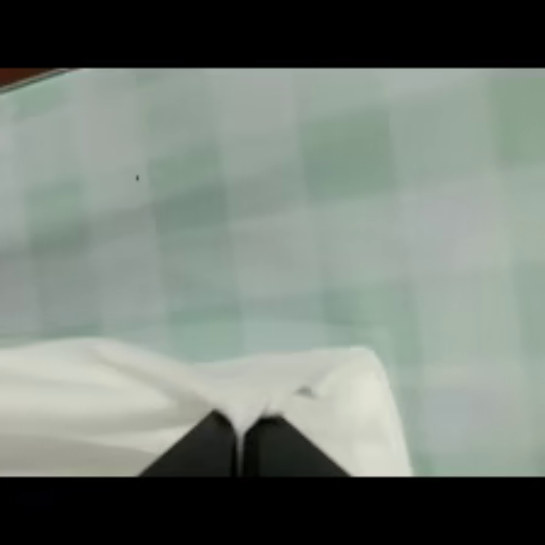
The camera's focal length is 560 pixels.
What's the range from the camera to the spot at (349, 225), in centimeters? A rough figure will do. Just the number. 25
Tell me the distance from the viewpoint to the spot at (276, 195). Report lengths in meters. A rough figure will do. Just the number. 0.26
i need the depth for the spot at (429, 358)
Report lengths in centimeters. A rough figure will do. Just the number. 24
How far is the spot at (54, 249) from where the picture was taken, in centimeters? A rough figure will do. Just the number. 31
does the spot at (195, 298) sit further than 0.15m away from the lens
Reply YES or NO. YES.
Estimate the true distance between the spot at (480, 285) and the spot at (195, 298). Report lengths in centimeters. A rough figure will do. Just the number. 13
